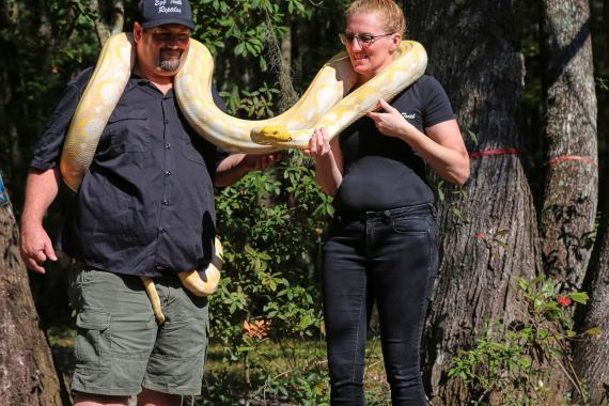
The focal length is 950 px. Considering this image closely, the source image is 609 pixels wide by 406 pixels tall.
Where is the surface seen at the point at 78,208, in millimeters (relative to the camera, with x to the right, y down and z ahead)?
(-982, 25, 4058)

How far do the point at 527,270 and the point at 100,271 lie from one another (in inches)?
124

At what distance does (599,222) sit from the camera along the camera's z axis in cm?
670

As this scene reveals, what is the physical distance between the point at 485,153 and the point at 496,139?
0.37 feet

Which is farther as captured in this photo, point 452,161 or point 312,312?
point 312,312

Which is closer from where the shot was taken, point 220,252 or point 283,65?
point 220,252

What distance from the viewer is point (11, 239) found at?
6.22m

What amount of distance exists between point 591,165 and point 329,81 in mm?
2984

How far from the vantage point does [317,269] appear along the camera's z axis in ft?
25.4

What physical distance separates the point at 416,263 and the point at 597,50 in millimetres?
17972

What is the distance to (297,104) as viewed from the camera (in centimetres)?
429

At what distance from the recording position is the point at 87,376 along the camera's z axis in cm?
394

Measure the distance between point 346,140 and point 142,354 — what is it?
1296 mm

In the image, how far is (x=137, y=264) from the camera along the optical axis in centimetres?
401

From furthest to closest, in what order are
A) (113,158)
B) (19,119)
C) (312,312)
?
(19,119), (312,312), (113,158)

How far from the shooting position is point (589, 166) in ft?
21.7

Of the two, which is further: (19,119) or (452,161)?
(19,119)

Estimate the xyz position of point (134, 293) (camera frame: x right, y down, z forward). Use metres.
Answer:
(-0.73, 0.39, 4.04)

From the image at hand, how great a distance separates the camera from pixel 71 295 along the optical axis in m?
4.11

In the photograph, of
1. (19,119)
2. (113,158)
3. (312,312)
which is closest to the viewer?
(113,158)

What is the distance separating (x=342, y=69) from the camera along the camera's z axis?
4363mm

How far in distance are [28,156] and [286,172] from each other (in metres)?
13.8

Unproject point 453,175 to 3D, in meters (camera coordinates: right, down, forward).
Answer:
(0.64, -0.12, 4.13)
